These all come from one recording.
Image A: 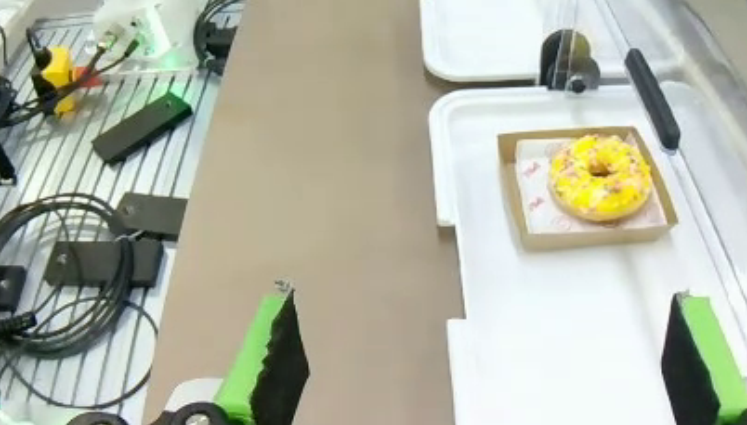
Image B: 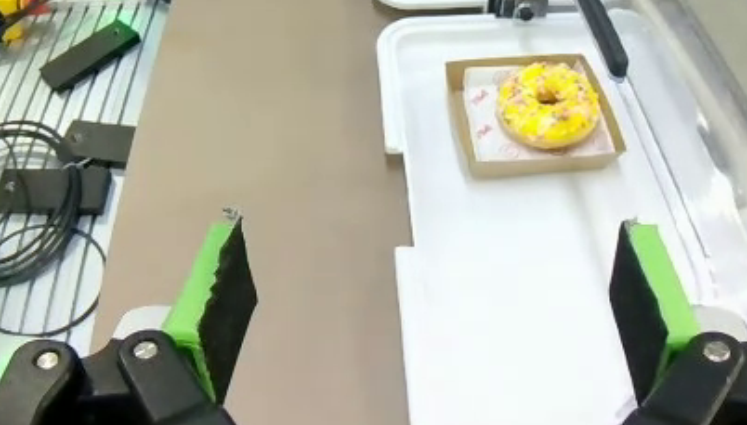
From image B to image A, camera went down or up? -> up
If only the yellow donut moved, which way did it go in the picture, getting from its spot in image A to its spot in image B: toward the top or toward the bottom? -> toward the top
